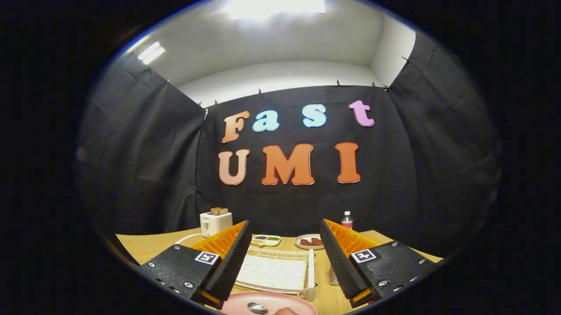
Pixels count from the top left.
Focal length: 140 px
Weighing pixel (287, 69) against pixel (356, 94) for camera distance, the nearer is pixel (356, 94).
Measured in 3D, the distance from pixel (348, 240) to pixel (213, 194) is 1102 mm.
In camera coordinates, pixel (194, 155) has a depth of 1077 mm.
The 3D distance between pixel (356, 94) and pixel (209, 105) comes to 1512 mm.
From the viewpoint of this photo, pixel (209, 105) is 1337 mm away.
